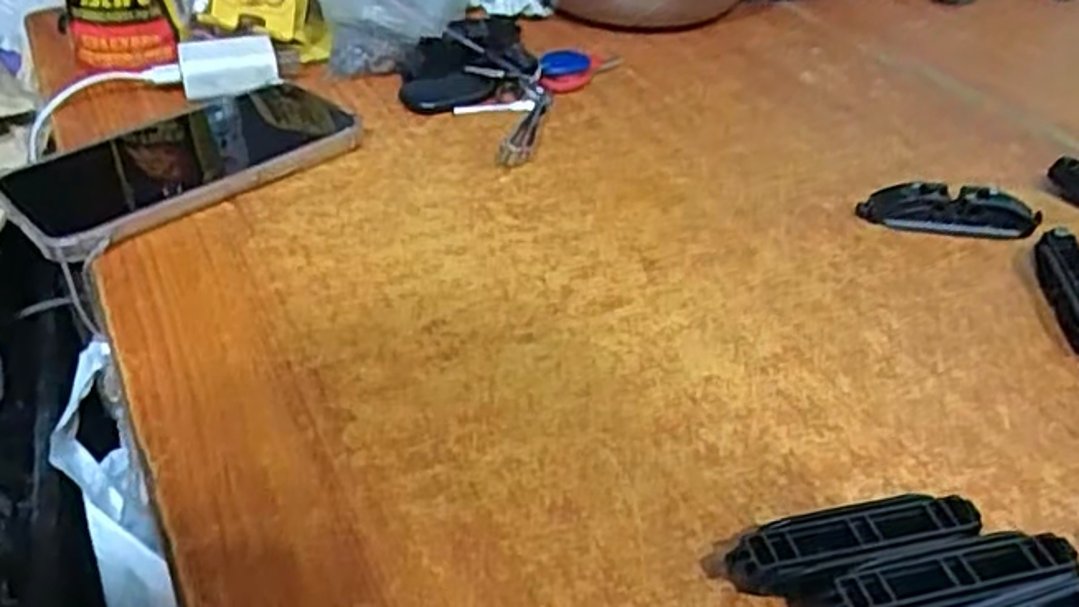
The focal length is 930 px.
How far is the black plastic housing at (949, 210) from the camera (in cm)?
43.9
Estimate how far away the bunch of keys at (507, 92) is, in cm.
54.0
